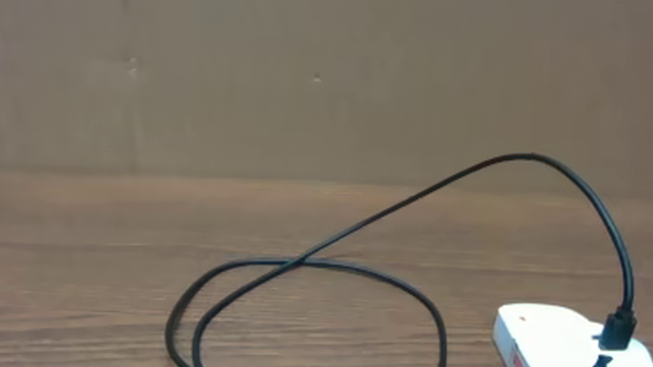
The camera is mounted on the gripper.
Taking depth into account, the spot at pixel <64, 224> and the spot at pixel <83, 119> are 0.147 metres apart.
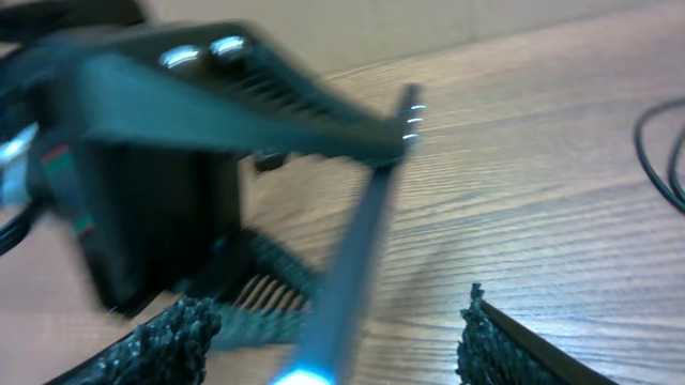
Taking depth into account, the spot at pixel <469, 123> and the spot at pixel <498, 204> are 0.114 metres apart.
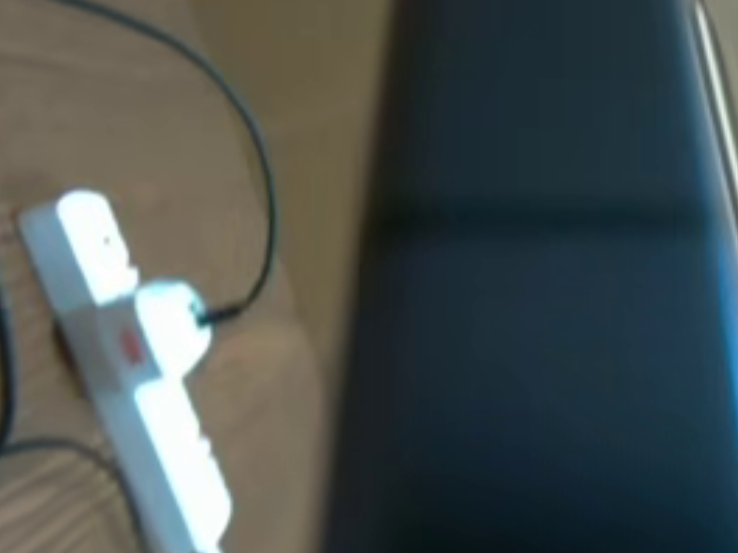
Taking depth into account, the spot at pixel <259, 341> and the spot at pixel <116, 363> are 0.297 metres apart.
